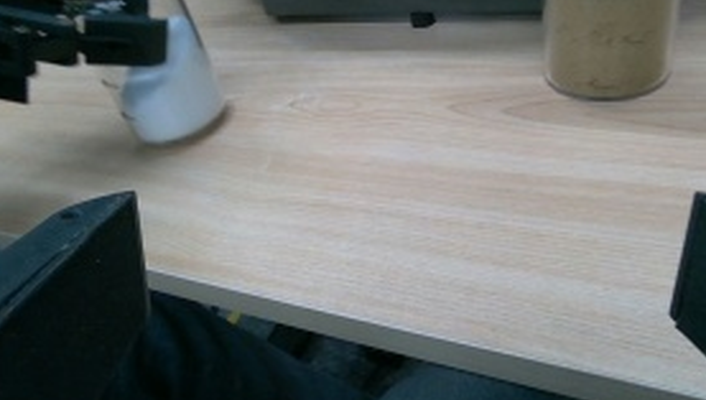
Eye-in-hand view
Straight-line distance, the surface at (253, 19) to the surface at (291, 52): 10.4 centimeters.
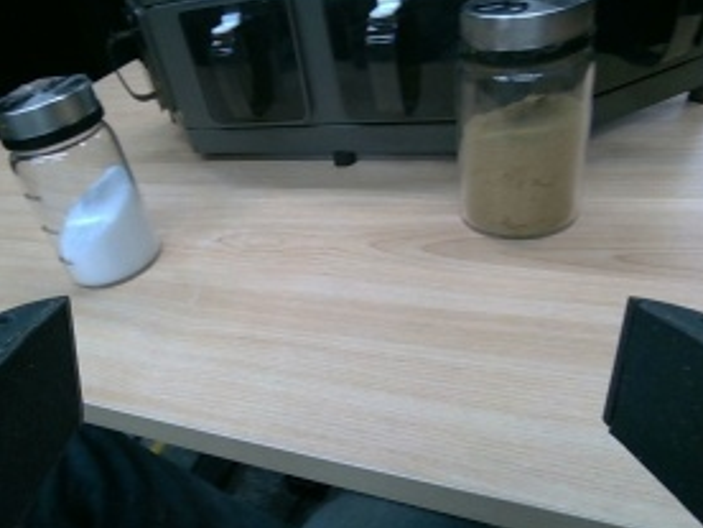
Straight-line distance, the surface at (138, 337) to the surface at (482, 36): 25.1 centimeters.
